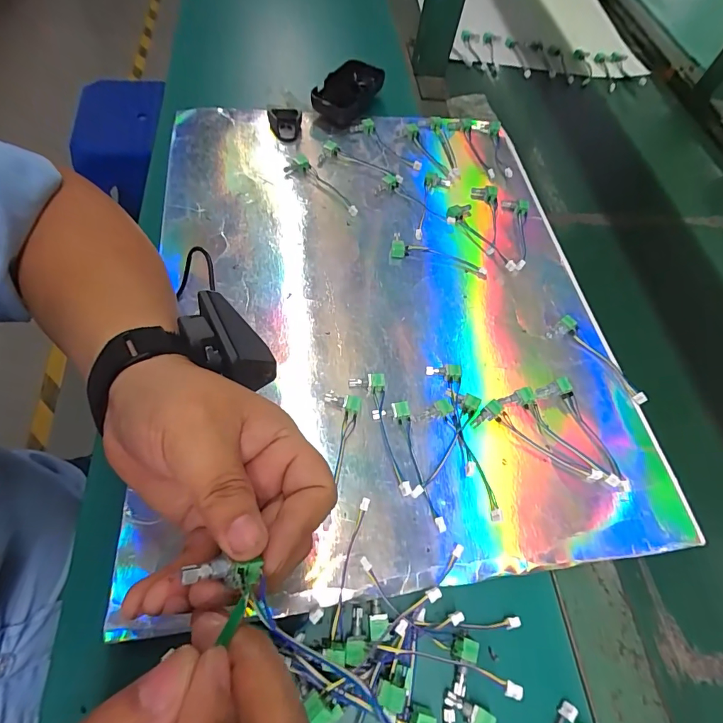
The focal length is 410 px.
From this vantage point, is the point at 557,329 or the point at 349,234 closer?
the point at 557,329

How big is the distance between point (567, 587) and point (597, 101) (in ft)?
2.13

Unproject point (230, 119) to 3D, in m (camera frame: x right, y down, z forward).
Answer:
(-0.147, -0.271, 0.455)

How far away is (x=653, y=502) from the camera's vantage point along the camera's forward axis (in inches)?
11.48

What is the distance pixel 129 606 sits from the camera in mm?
150

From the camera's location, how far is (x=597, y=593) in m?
0.27

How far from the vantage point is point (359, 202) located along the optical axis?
41.6 cm

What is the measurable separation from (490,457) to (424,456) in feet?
0.16

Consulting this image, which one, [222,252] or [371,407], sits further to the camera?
[222,252]

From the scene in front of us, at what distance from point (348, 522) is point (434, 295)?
212 millimetres

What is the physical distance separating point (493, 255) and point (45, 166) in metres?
0.37

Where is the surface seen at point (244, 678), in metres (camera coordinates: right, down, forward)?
(-0.035, 0.094, 0.121)

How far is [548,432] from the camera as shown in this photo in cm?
31.1

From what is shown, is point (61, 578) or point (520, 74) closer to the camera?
point (61, 578)

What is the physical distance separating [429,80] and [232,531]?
0.60m

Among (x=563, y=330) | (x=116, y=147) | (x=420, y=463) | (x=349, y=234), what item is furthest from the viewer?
(x=116, y=147)

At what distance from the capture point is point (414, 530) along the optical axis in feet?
0.87

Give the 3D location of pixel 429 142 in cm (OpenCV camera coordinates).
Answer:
(8.2, -26.4, 49.0)

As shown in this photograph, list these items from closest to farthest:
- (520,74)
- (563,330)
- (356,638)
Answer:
(356,638)
(563,330)
(520,74)

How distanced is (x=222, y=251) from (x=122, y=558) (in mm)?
256

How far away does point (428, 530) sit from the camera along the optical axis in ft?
0.88

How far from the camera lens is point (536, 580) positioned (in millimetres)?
266

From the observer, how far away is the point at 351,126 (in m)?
0.47
